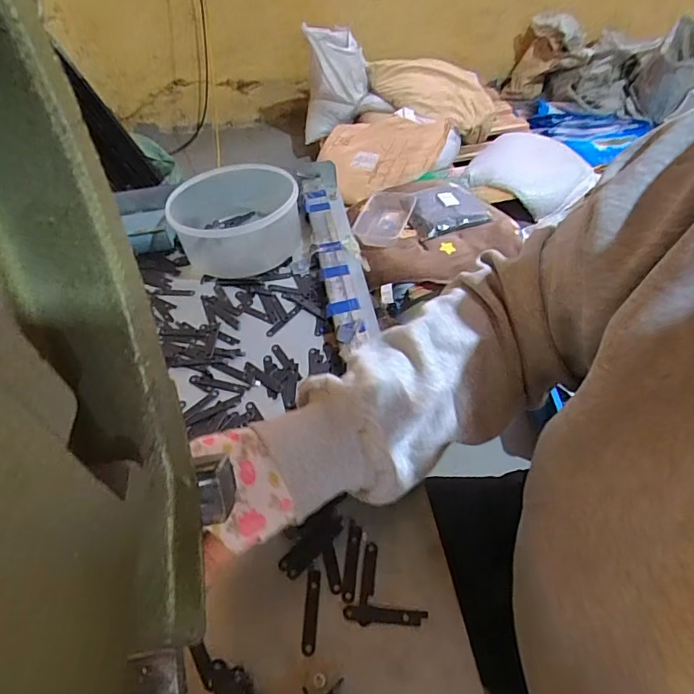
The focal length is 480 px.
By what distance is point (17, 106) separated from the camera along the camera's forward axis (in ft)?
0.38

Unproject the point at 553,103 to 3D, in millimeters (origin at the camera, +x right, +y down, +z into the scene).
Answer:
(1032, -1217, 2387)

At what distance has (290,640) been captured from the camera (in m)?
0.31

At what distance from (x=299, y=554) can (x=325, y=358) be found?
7.08 inches

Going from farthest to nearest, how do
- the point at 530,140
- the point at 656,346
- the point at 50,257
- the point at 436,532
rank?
the point at 530,140
the point at 436,532
the point at 656,346
the point at 50,257

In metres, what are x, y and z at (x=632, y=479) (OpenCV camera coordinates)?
(0.151, 0.070, 0.253)

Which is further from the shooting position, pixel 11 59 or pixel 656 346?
pixel 656 346

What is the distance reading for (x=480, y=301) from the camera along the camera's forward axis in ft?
1.15

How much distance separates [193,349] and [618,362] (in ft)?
1.24

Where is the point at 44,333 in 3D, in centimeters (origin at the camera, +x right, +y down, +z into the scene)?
(-8.8, -0.4, 13.9)

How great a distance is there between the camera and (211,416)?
42.3 cm

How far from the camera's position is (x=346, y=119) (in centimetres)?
225.6

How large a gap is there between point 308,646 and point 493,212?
0.99m

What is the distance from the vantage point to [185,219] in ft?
2.18

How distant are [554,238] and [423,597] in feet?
0.85

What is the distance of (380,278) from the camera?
1.02 m

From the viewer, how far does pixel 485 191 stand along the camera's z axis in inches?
73.43

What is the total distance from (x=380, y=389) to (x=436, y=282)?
29.23 inches

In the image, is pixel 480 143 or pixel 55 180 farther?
pixel 480 143

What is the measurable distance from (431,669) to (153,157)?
1.90 metres

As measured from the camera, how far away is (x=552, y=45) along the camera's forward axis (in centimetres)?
232.8

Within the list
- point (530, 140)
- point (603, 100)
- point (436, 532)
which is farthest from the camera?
point (603, 100)
